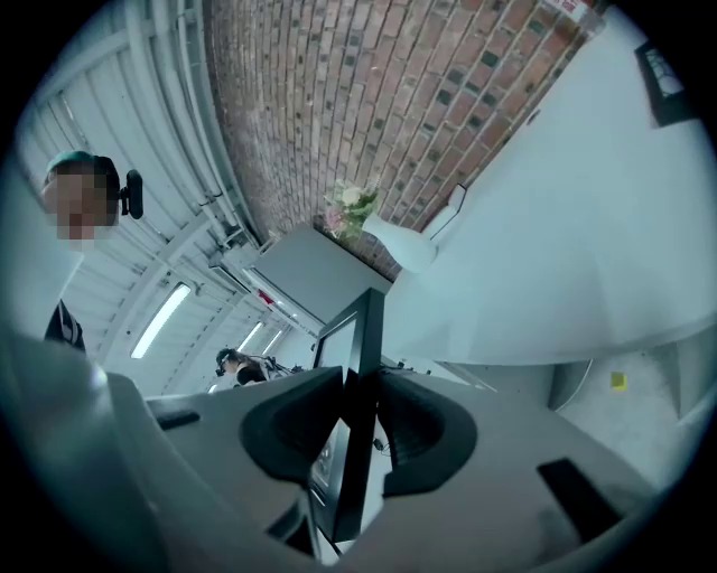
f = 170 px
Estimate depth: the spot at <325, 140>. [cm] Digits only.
65.2
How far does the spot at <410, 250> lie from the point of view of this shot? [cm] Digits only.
41.2
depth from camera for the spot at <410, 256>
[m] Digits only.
0.418
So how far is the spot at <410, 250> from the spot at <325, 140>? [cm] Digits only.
68.9
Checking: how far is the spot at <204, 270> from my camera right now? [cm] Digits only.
206.7
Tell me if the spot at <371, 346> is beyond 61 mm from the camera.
yes
